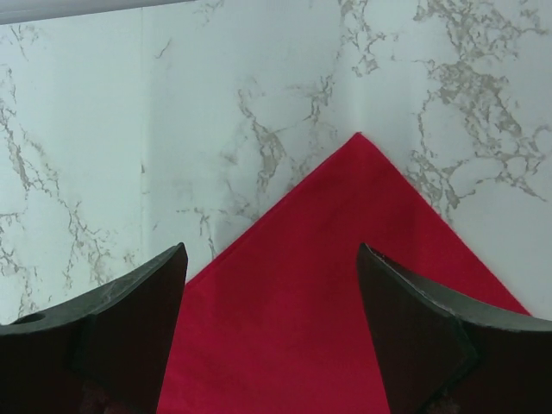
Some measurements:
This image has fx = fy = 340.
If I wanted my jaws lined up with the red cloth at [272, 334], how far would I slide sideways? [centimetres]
right: 0.1
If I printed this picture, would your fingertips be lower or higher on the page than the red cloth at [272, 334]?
higher
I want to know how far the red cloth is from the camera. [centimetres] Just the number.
16.6
